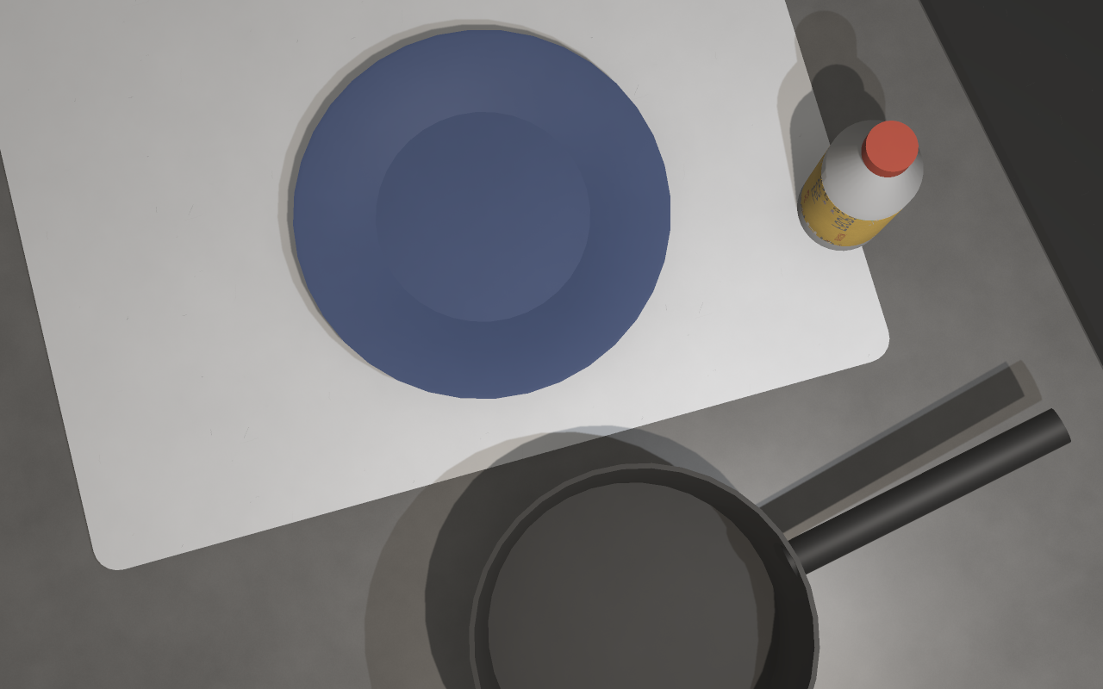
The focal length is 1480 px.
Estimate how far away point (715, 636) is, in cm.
95.2
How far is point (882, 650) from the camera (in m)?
0.954
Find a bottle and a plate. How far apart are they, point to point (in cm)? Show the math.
Bottle: pixel (860, 183), depth ~ 86.8 cm
Plate: pixel (482, 214), depth ~ 98.9 cm
Gap in the image plane ~ 22.8 cm
Depth gap = 98.9 - 86.8 = 12.1 cm
Total distance = sqrt(gap in the image plane**2 + depth gap**2) = sqrt(22.8**2 + 12.1**2) = 25.8 cm
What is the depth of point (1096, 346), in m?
1.800
